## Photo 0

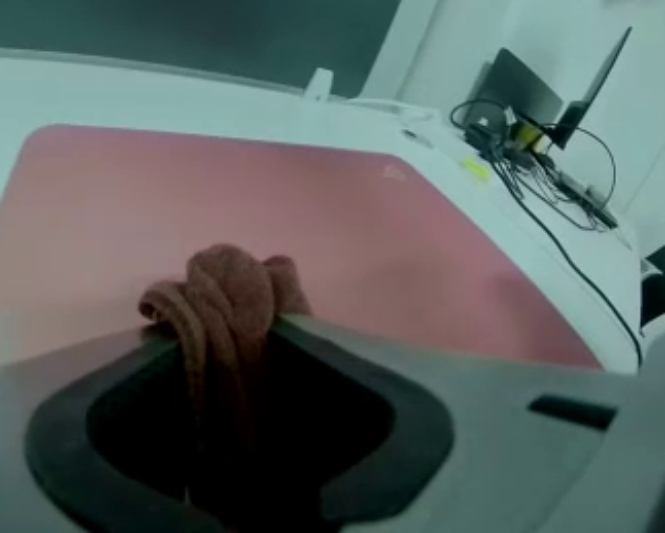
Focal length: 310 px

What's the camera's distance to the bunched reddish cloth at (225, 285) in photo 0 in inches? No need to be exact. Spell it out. four inches
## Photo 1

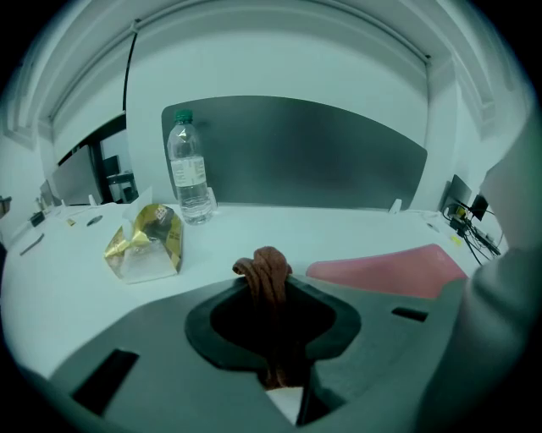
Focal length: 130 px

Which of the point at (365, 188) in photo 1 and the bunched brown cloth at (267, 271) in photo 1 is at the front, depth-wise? the bunched brown cloth at (267, 271) in photo 1
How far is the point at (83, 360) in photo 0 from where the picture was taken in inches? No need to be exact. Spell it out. three inches
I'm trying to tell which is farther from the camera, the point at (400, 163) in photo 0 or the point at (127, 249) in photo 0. the point at (400, 163) in photo 0
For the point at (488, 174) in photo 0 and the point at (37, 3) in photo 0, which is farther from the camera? the point at (488, 174) in photo 0
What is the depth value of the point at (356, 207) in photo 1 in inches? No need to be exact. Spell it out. thirteen inches
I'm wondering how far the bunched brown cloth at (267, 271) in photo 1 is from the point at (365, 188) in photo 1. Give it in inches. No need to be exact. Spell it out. fourteen inches
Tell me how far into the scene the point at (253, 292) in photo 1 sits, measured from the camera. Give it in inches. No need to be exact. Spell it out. three inches
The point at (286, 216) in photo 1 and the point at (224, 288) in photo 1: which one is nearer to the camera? the point at (224, 288) in photo 1
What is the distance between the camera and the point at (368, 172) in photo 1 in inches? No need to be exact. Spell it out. eleven inches
